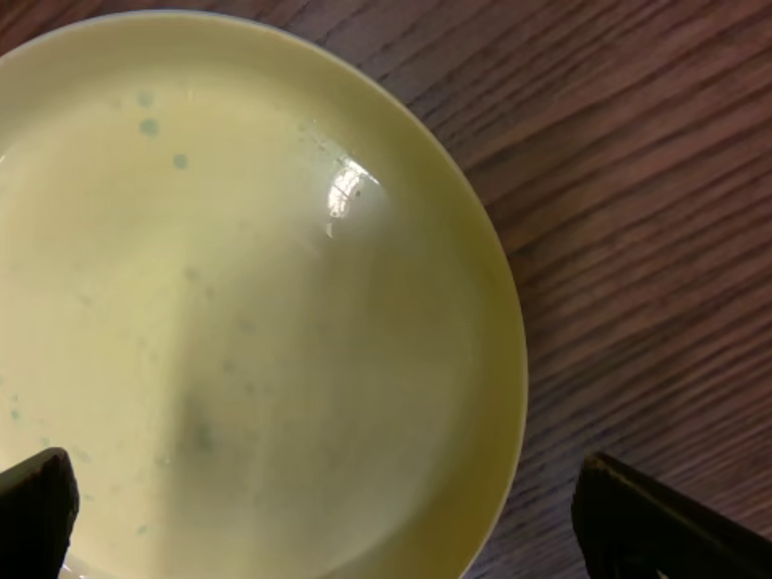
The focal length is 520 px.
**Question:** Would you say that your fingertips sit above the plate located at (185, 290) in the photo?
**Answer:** no

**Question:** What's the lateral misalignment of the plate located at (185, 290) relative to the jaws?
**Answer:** 0.042 m left

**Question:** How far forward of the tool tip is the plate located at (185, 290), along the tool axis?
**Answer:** 0.073 m

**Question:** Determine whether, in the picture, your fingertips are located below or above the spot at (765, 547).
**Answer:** above

